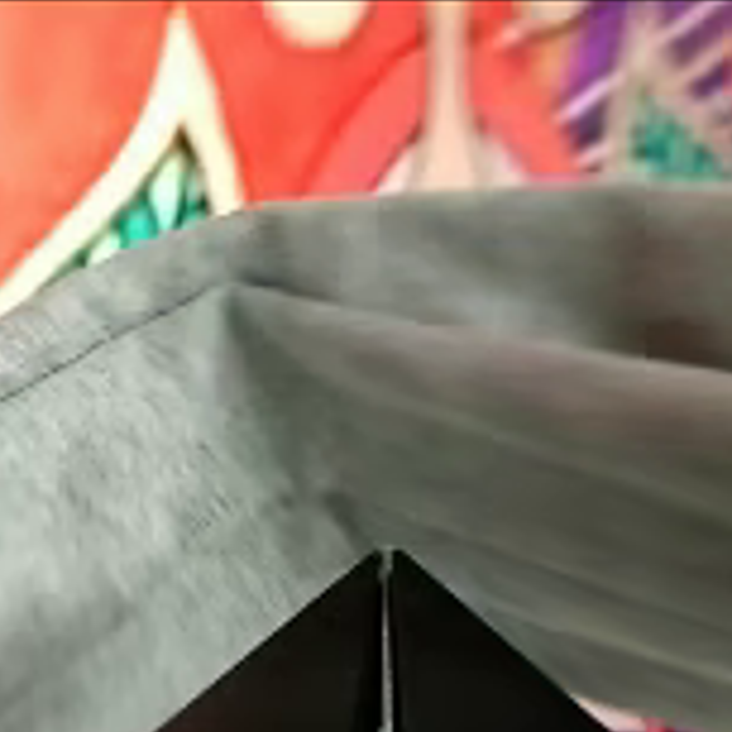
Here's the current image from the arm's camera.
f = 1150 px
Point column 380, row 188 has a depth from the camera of 10.7 in.
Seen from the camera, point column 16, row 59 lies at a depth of 8.5 in.
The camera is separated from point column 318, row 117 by 10.1 in.
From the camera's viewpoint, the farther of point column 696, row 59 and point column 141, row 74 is point column 696, row 59.
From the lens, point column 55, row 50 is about 8.6 in away.
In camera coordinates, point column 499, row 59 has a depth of 11.4 in.
